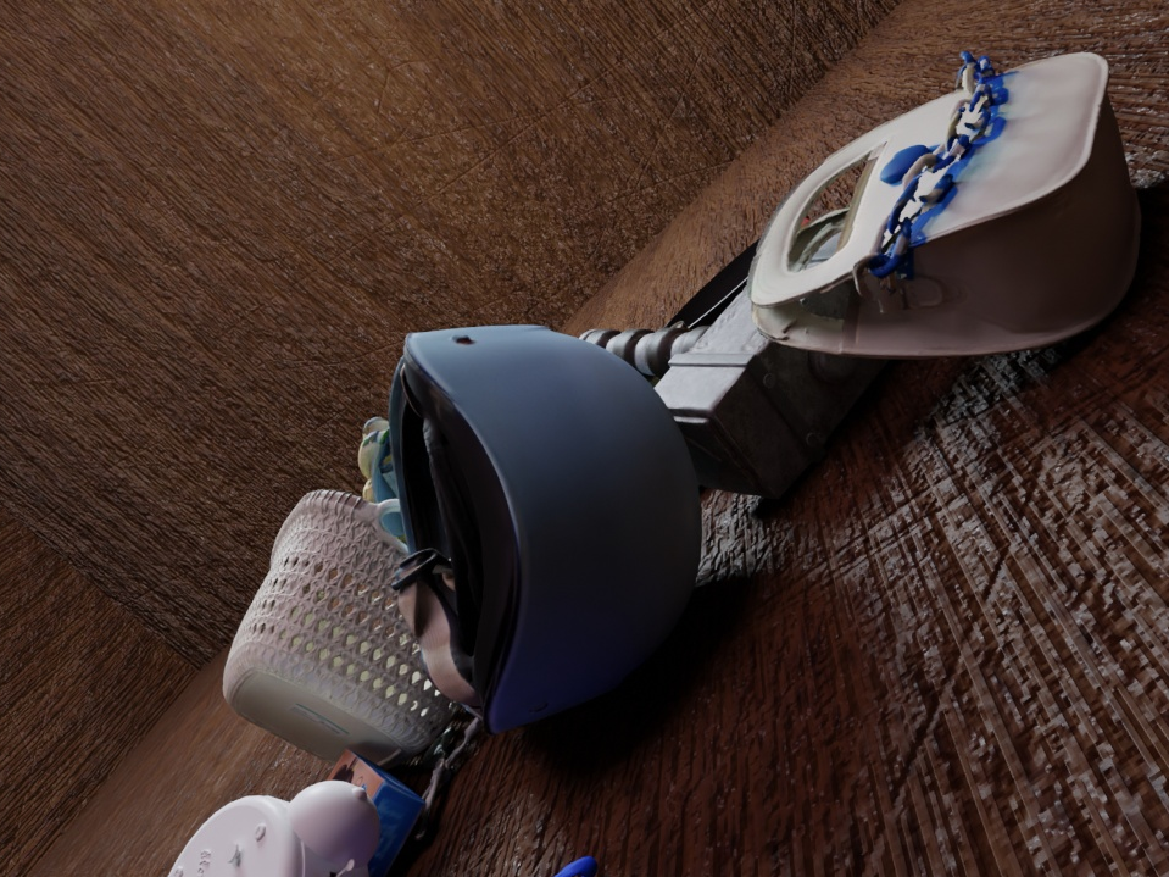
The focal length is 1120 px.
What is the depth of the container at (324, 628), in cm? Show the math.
Opposite edges: (331, 490), (331, 762)
Actual span ~ 20.0 cm
Span in pixels = 762 - 490 = 272 px
Distance = focal length * actual span / span in pixels = 1120 * 20.0 / 272 = 82.4 cm
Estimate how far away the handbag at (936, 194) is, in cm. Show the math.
Opposite edges: (757, 245), (1140, 243)
Actual span ~ 19.8 cm
Span in pixels = sqrt((1140 - 757)**2 + (245 - 243)**2) = 383 px
Distance = focal length * actual span / span in pixels = 1120 * 19.8 / 383 = 57.9 cm
